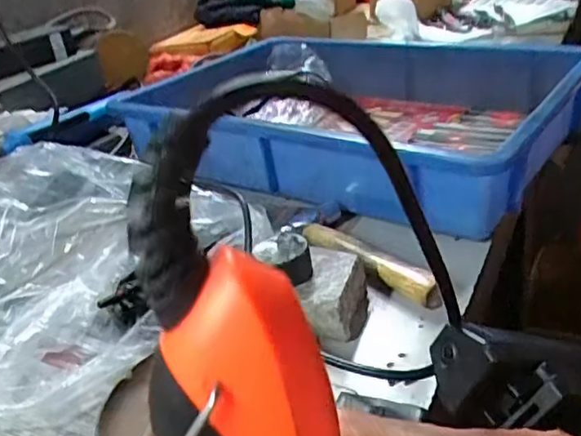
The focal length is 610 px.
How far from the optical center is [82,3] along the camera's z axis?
2.816 ft

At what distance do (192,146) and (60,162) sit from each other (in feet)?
0.404

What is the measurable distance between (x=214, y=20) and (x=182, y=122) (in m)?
0.672

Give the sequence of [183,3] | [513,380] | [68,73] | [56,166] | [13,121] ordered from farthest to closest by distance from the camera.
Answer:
[183,3], [68,73], [13,121], [56,166], [513,380]

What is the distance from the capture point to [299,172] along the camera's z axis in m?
0.539

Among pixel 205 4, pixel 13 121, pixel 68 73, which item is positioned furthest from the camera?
pixel 205 4

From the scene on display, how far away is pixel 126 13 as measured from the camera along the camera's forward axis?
3.274ft

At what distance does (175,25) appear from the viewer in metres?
1.022

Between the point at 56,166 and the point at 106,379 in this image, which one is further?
the point at 56,166

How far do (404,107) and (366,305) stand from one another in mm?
373

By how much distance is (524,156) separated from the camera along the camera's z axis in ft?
1.430

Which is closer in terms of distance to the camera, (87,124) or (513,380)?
(513,380)

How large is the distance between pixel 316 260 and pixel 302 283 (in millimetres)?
29

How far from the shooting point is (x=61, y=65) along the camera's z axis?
0.763 meters

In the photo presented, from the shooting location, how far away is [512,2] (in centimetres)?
114.5

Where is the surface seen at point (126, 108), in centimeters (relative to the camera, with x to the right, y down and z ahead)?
(-16.9, -11.3, 63.4)

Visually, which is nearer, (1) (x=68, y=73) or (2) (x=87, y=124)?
(2) (x=87, y=124)

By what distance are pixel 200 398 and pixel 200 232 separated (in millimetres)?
369

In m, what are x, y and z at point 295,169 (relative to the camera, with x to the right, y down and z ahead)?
(0.005, -0.043, 0.539)

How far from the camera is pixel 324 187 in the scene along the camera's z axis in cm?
53.2

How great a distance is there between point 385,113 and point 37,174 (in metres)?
0.395

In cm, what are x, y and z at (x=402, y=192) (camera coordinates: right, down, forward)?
(3.5, -0.8, 18.6)

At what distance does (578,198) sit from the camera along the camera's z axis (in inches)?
49.32
